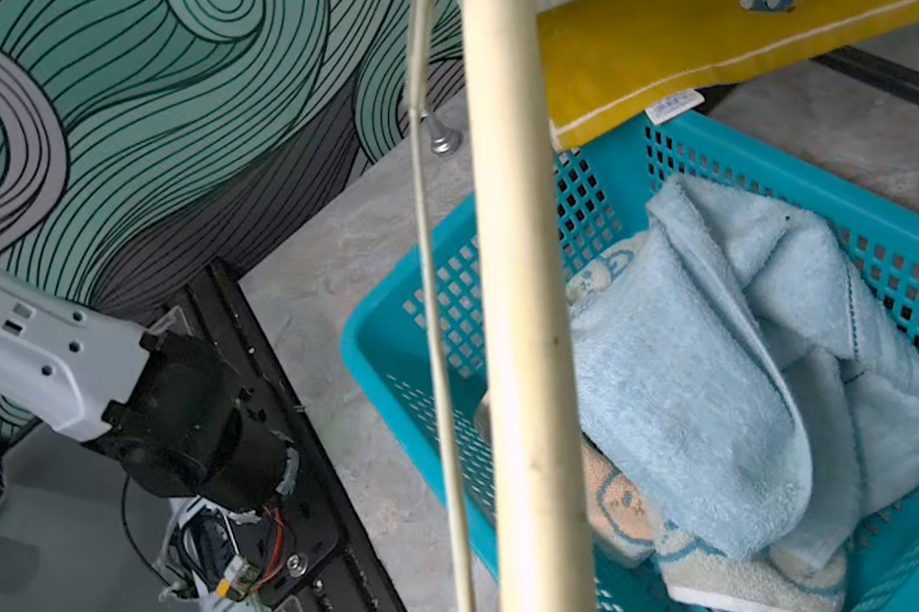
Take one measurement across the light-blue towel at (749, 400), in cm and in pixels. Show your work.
True size: about 16.0 cm
Edges: (637, 484), (879, 305)
Apparent size = sqrt((879 - 637)^2 + (484 - 305)^2) = 301 px
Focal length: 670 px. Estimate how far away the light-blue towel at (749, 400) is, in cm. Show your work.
Distance = focal length * true size / apparent size = 670 * 16.0 / 301 = 35.6 cm
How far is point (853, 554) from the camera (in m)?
0.36
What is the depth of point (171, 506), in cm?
55.6
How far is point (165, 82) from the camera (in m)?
0.62
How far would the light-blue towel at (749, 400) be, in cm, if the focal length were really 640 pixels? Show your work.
Distance = focal length * true size / apparent size = 640 * 16.0 / 301 = 34.0 cm
